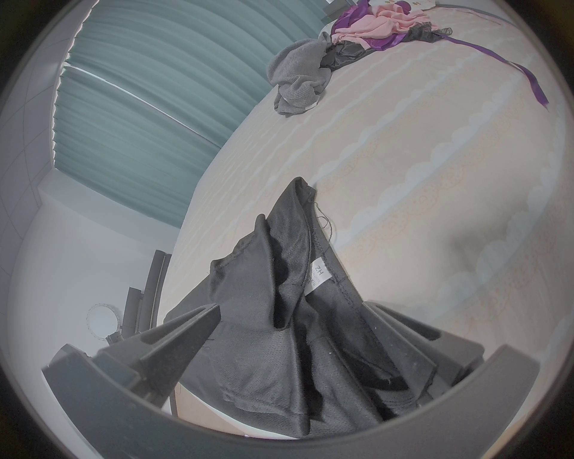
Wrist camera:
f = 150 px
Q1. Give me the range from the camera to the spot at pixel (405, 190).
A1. 9.5 cm

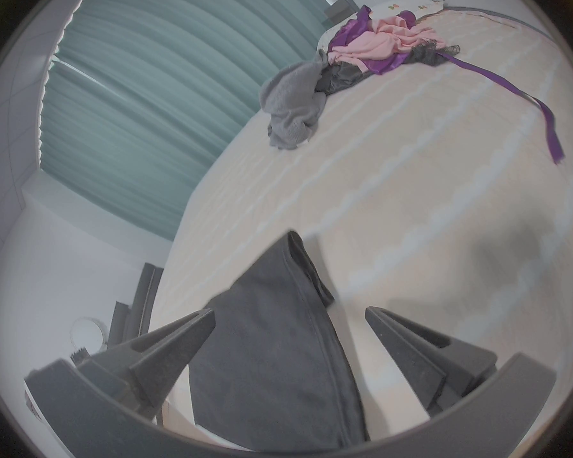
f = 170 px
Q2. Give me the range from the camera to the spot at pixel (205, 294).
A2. 31.5 cm

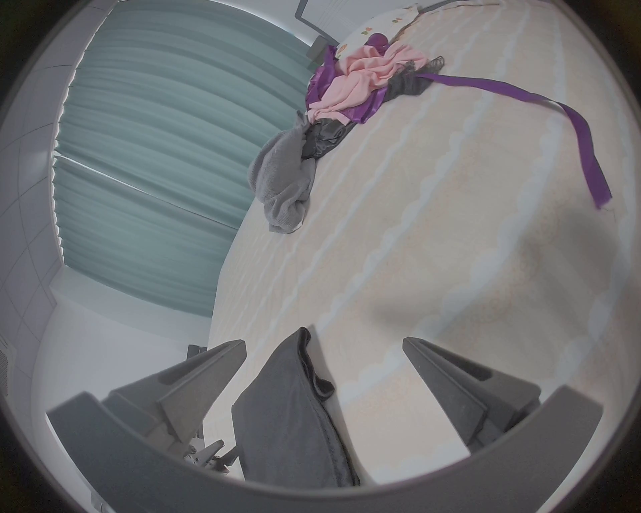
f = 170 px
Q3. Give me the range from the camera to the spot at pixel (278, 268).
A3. 32.8 cm

